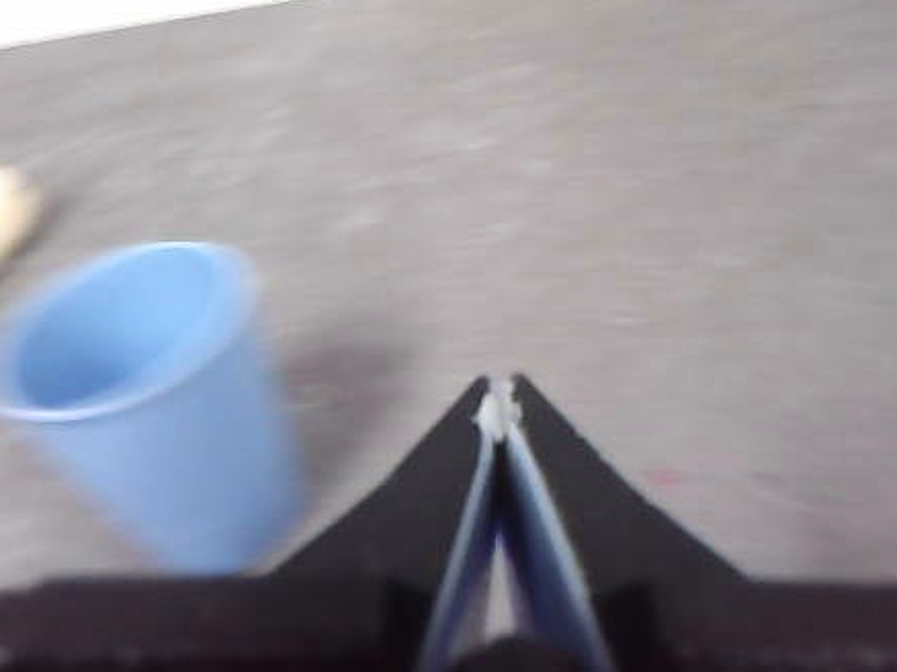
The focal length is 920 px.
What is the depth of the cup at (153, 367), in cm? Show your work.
True span ≈ 12.0 cm
Edges: (56, 281), (300, 498)
Span in pixels = sqrt((300 - 56)^2 + (498 - 281)^2) = 327 px
Distance = focal length * true span / span in pixels = 920 * 12.0 / 327 = 33.8 cm
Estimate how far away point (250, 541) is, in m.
0.34
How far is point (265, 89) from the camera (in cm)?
65.0
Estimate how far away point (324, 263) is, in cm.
47.8
